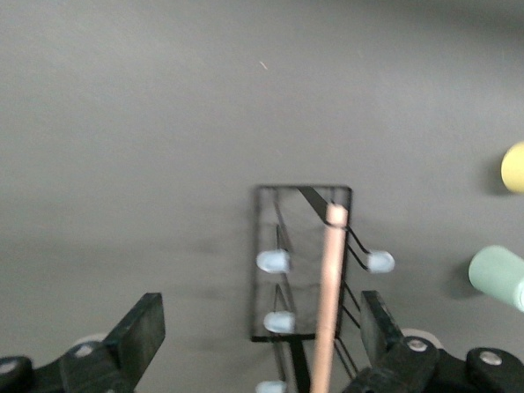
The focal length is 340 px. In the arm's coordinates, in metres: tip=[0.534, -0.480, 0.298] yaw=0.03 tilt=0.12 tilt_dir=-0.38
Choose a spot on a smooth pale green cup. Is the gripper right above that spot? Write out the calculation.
Smooth pale green cup: pixel (498, 273)
Spot straight below the gripper: (252, 201)
Gap right in the picture ≈ 0.336 m
Gap up in the picture ≈ -0.107 m
Picture right, in the arm's axes = (cos(yaw), sin(yaw)) = (cos(0.03), sin(0.03)) = (1.000, 0.030)
Picture up, in the arm's axes = (-sin(yaw), cos(yaw)) = (-0.030, 1.000)
Move = gap right * picture right + gap up * picture up = 0.336 * (1.000, 0.030) + (-0.107) * (-0.030, 1.000) = (0.339, -0.097) m
New position = tip + move = (0.534, -0.480) + (0.339, -0.097) = (0.873, -0.577) m
Distance to move = sqrt(0.339^2 + (-0.097)^2) = 0.353 m
Lined up (within 0.02 m)? 0.353 >= 0.02, so no
